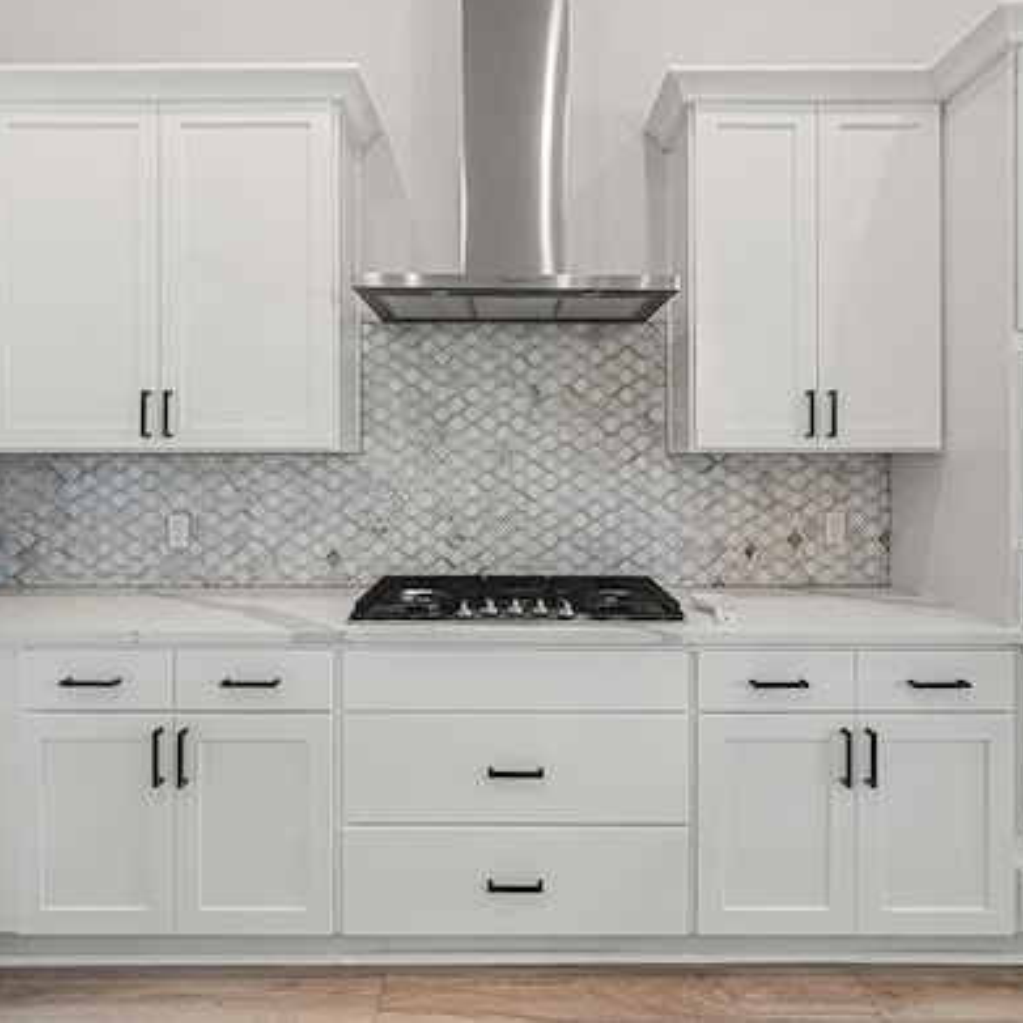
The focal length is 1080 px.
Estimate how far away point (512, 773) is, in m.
2.617
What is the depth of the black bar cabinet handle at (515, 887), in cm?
262.1
